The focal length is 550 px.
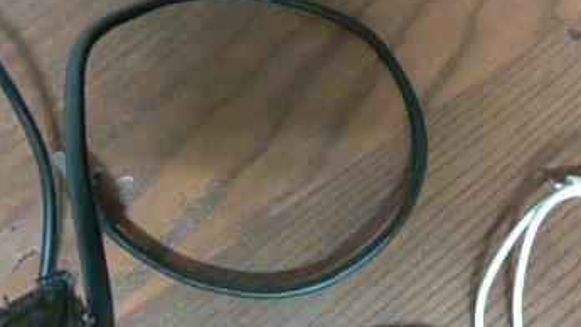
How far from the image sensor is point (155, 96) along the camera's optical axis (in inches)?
8.85

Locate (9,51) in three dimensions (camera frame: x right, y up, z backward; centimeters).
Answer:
(-11.3, 4.6, -23.0)

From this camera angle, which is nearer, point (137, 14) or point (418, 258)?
point (418, 258)

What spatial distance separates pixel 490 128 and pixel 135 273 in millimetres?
150

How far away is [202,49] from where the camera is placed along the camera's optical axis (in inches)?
8.92

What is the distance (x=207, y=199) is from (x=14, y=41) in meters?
0.10

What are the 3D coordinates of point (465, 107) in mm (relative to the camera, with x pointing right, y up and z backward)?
(72, 23, -217)

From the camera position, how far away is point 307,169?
0.22m

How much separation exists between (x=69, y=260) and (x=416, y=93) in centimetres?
14.9

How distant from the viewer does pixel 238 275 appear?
21.3 cm

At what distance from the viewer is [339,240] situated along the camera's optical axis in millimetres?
213

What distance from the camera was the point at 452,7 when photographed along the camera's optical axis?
22.3 cm

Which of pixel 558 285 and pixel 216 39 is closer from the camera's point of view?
pixel 558 285

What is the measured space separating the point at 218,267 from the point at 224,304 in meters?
0.01

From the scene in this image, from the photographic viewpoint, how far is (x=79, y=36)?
23.0 centimetres

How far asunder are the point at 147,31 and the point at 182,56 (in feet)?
0.06

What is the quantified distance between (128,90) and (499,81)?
151 millimetres

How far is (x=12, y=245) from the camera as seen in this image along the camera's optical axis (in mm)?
219

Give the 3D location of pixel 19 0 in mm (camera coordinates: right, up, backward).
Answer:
(-112, 68, -233)

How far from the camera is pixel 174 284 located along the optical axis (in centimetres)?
21.4
